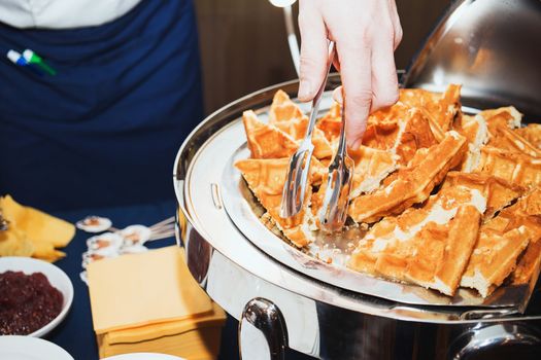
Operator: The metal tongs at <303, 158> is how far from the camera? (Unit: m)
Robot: 0.800 metres
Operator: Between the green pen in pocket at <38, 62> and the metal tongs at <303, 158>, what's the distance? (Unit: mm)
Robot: 556 millimetres
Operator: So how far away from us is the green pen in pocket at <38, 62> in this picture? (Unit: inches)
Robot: 48.5 inches
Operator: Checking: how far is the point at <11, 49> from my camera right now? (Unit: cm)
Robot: 123.6 centimetres
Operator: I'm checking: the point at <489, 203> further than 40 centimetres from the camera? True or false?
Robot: True
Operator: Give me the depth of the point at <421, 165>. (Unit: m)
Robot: 0.808 metres
